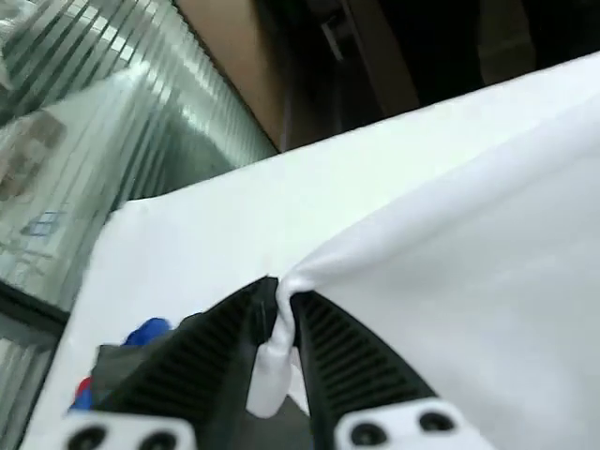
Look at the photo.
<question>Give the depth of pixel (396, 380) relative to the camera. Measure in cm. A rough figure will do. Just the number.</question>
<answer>9</answer>
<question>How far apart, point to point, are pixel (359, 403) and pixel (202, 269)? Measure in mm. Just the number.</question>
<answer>396</answer>
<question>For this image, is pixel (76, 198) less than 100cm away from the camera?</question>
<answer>Yep.</answer>
